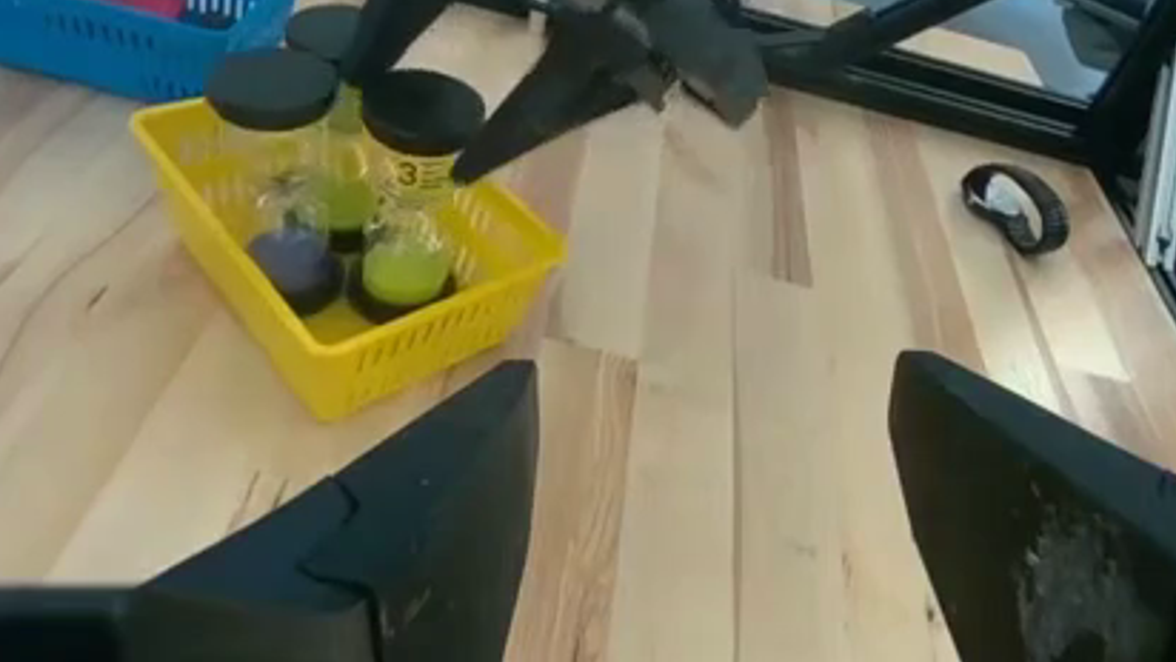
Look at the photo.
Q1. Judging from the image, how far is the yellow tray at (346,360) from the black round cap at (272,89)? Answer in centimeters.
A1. 9.9 centimeters.

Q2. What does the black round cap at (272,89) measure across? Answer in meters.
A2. 0.044 meters.

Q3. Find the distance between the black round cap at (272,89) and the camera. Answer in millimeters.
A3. 325 millimeters.

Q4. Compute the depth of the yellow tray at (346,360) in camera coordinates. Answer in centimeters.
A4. 31.7 centimeters.

